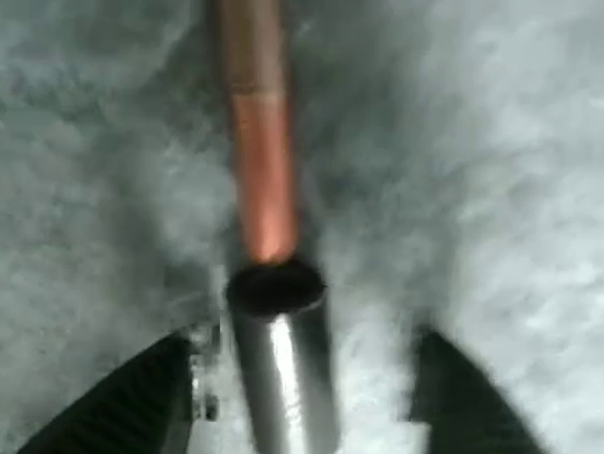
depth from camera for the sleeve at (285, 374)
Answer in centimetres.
11.1 centimetres
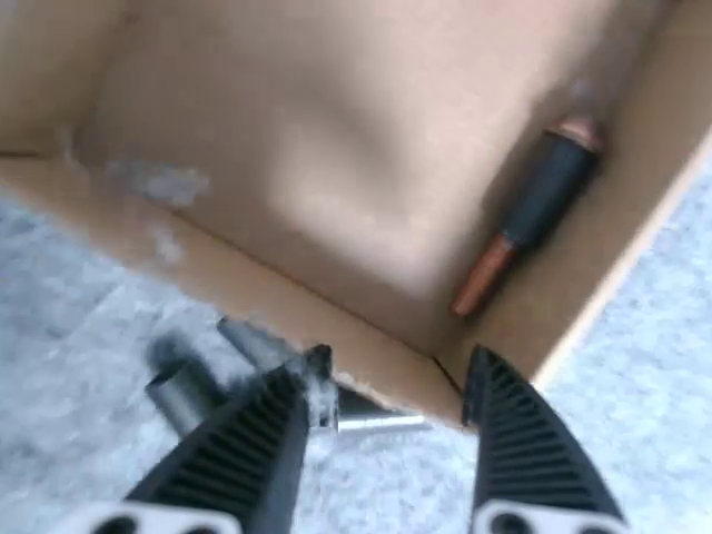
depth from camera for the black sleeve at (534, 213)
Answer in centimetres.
16.3 centimetres
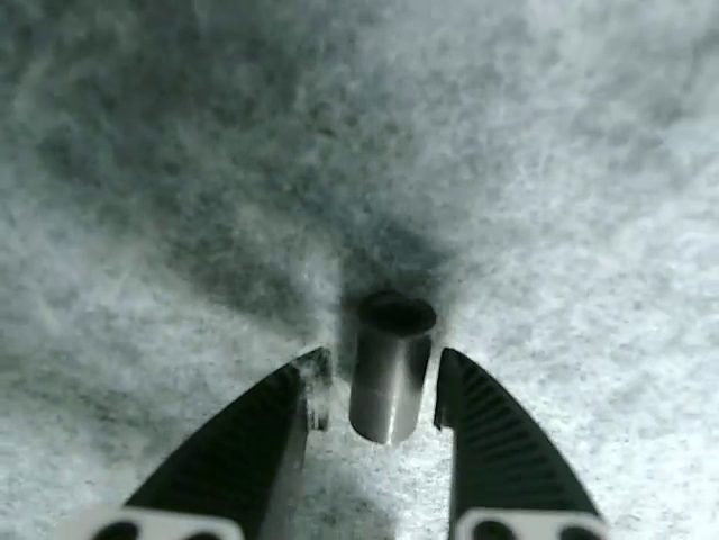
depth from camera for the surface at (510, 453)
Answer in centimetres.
9.1 centimetres
